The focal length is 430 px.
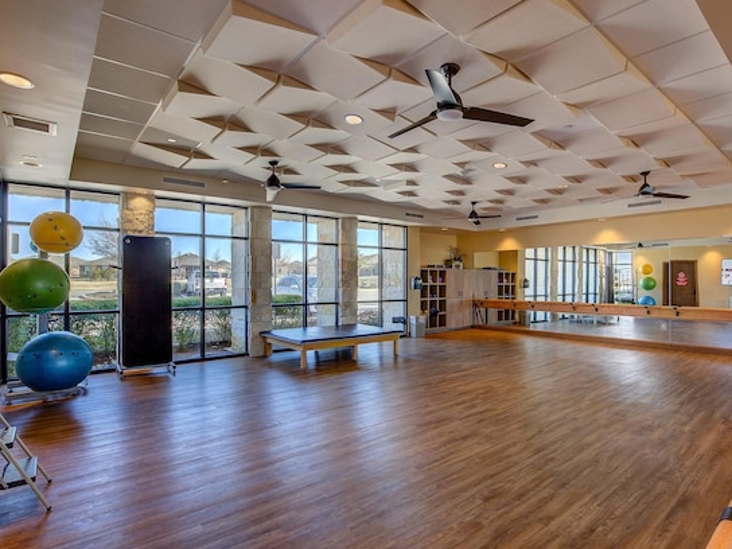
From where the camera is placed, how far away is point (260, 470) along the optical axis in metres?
3.61

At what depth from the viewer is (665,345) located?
9439mm

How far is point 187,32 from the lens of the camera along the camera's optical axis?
337 cm

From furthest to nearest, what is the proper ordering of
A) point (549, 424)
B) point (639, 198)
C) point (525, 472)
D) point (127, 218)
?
point (639, 198), point (127, 218), point (549, 424), point (525, 472)

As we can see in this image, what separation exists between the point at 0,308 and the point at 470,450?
7201 mm

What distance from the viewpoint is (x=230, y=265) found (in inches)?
353

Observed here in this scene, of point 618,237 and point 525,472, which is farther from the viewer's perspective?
point 618,237

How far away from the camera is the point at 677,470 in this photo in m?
3.45

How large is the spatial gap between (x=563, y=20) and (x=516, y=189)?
18.9ft

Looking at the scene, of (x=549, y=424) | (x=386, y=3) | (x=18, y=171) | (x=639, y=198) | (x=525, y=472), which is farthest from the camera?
(x=639, y=198)

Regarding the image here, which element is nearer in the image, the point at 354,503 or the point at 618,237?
the point at 354,503

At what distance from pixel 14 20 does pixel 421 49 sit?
2.73m

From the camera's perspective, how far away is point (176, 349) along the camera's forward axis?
8384 millimetres

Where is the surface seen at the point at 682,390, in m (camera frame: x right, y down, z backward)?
(4.49, 1.65, -5.83)

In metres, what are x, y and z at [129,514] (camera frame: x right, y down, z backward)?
(-1.62, 1.65, -2.99)

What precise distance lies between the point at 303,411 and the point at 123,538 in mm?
2550

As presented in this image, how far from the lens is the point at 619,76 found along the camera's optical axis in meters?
3.79

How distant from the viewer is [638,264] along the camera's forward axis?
414 inches

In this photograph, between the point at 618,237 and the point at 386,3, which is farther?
the point at 618,237

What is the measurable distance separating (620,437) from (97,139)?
7223 mm

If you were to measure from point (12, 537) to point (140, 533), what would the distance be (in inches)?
31.6

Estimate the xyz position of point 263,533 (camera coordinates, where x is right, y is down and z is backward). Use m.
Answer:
(-0.65, 1.64, -2.73)

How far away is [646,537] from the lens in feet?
8.49
